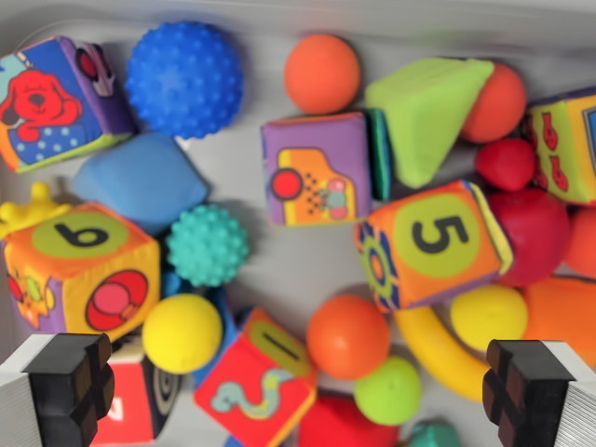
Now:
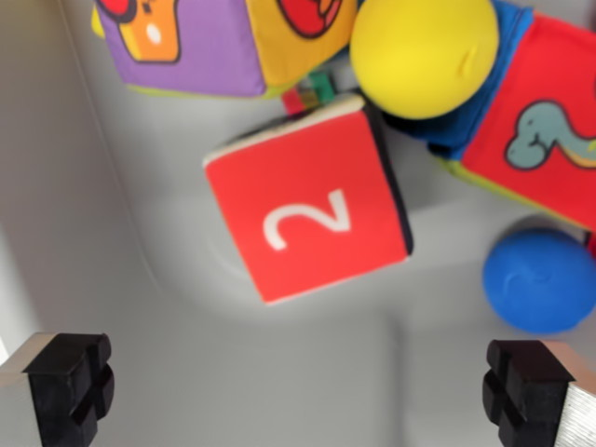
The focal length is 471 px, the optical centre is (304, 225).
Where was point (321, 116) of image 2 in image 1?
[116, 359]
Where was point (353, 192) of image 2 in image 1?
[126, 401]
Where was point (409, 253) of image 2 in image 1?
[154, 437]
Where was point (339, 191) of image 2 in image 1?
[119, 399]
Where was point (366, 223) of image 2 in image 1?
[131, 418]
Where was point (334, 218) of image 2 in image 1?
[114, 412]
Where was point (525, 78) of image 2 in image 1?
[226, 367]
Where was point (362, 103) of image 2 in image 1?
[141, 359]
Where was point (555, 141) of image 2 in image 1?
[236, 402]
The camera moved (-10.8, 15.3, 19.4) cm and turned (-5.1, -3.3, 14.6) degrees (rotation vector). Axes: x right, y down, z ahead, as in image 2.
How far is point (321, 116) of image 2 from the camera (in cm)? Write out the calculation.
In image 1: (116, 359)
Lens distortion: small
Corrected for the turn = (116, 359) rotated by (5.1, 3.3, -14.6) degrees = (183, 351)
Shift in y = 351 − 116 = 235 px
Pixels from centre = 351 − 225 = 126 px
Depth = (focal length × move down − pixels from centre × move ahead) ÷ shift = (471 × 15.3 − 126 × 19.4) ÷ 235 = (7206.3 − 2444.4) ÷ 235 = 4761.9 ÷ 235 = 20.3 cm
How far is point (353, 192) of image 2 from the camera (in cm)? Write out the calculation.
In image 1: (126, 401)
Lens distortion: small
Corrected for the turn = (126, 401) rotated by (5.1, 3.3, -14.6) degrees = (203, 386)
Shift in y = 386 − 192 = 194 px
Pixels from centre = 386 − 225 = 161 px
Depth = (focal length × move down − pixels from centre × move ahead) ÷ shift = (471 × 15.3 − 161 × 19.4) ÷ 194 = (7206.3 − 3123.4) ÷ 194 = 4082.9 ÷ 194 = 21.0 cm
